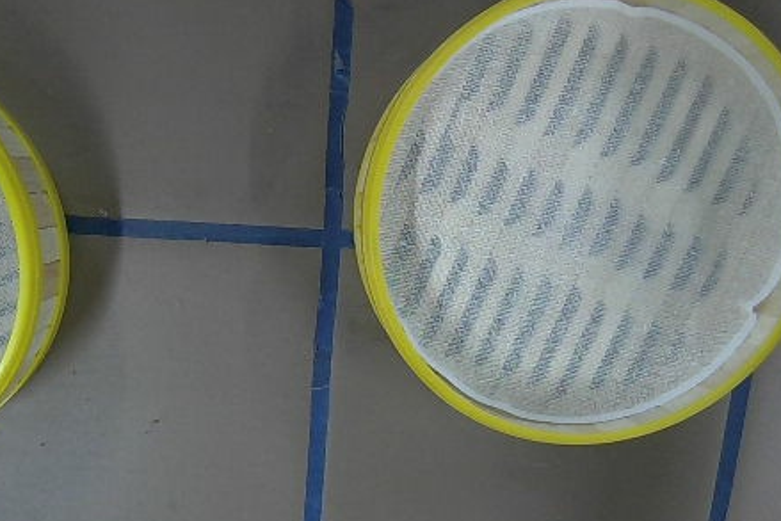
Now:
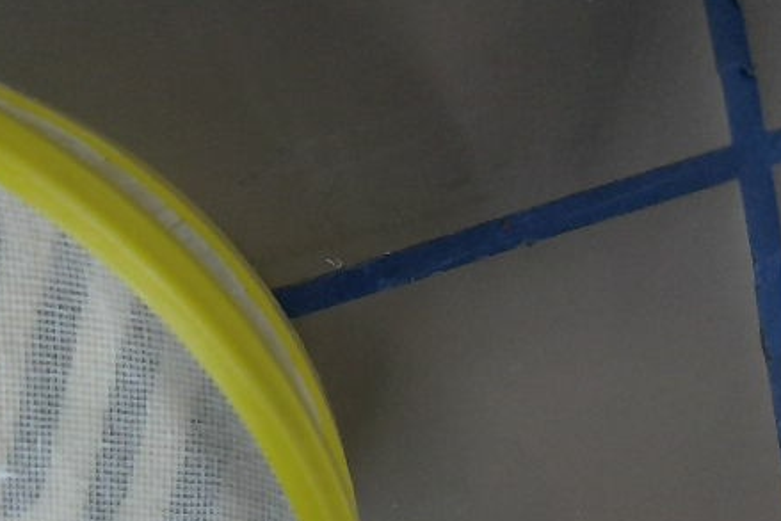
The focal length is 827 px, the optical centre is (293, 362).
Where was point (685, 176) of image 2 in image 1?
[295, 236]
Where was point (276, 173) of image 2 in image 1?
[87, 156]
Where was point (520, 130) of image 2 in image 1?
[217, 181]
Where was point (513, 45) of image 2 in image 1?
[225, 138]
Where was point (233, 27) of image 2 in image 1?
[89, 78]
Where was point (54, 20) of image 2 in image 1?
[2, 42]
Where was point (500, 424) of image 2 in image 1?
[165, 332]
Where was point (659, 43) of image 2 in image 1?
[298, 164]
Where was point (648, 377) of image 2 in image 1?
[250, 336]
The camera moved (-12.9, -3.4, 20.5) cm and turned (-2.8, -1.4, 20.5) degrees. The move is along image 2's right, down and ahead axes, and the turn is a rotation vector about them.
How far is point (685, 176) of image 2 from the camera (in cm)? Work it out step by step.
In image 1: (295, 236)
Lens distortion: small
With the camera's turn undone = (295, 236) rotated by (2.8, 1.4, -20.5) degrees = (263, 199)
Disparity in x = 263 - 685 = -422 px
Pixels from centre = 263 - 293 = -30 px
Depth = (focal length × move right - pixels from centre × move ahead) / disparity = (827 × (-12.9) - (-30) × 20.5) / (-422) = (-10668.3 - (-615)) / (-422) = -10053.3 / (-422) = 23.8 cm
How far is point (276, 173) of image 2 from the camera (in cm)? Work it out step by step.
In image 1: (87, 156)
Lens distortion: small
With the camera's turn undone = (87, 156) rotated by (2.8, 1.4, -20.5) degrees = (39, 197)
Disparity in x = 39 - 276 = -237 px
Pixels from centre = 39 - 293 = -254 px
Depth = (focal length × move right - pixels from centre × move ahead) / disparity = (827 × (-12.9) - (-254) × 20.5) / (-237) = (-10668.3 - (-5207)) / (-237) = -5461.3 / (-237) = 23.0 cm
